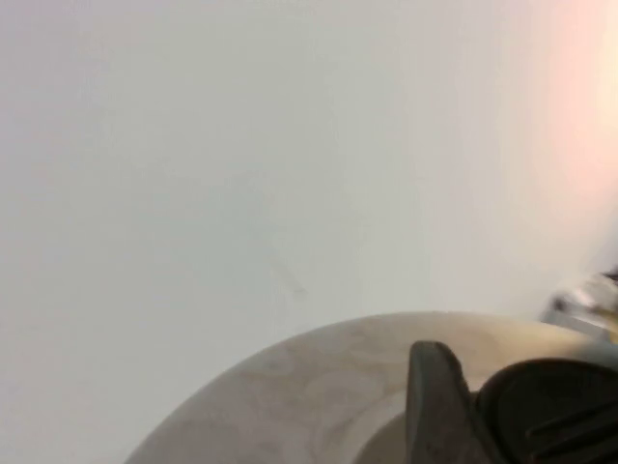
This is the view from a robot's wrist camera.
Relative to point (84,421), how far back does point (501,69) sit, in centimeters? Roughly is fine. The gap is 27 cm.
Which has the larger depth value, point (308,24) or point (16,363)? Point (308,24) is farther.
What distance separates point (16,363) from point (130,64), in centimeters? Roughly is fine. Close to 23 cm.
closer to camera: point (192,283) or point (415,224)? Closer: point (192,283)
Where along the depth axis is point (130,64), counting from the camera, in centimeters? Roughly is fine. 41 cm.
